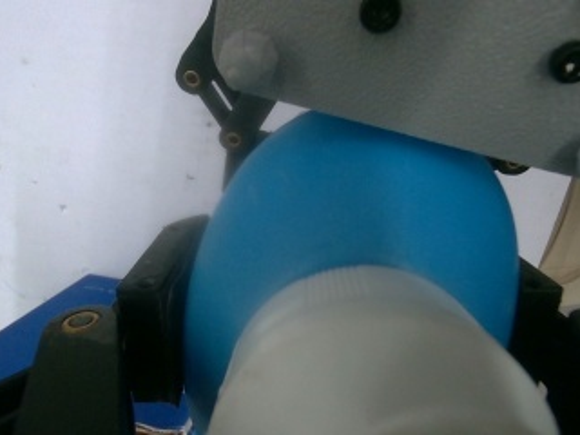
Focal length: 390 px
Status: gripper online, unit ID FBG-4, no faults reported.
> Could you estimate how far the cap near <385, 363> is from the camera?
Roughly 0.045 meters
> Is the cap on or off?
It's on.
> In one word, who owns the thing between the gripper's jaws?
Unknown
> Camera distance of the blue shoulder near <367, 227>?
Roughly 0.066 meters
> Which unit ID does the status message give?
FBG-4
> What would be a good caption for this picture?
A robot gripper holds a blue bottle with a whitish cap.
